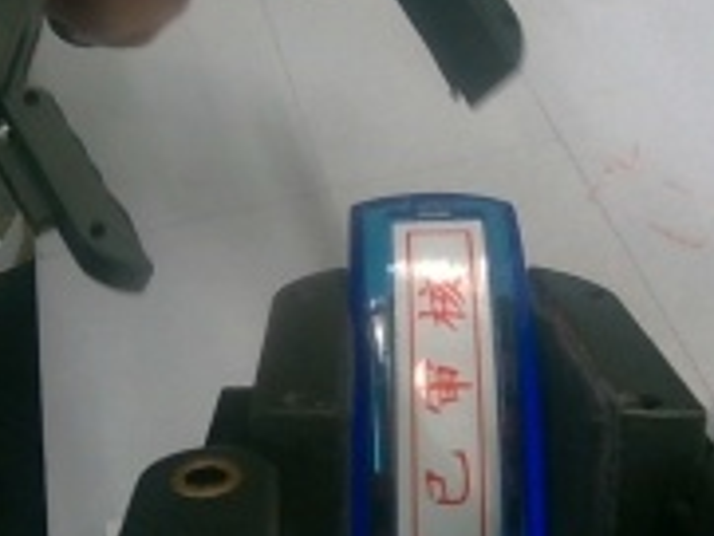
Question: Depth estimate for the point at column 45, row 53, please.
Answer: ~37.7 centimetres

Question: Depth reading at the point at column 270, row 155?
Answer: ~33.2 centimetres

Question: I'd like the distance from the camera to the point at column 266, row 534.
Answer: ~6.4 centimetres

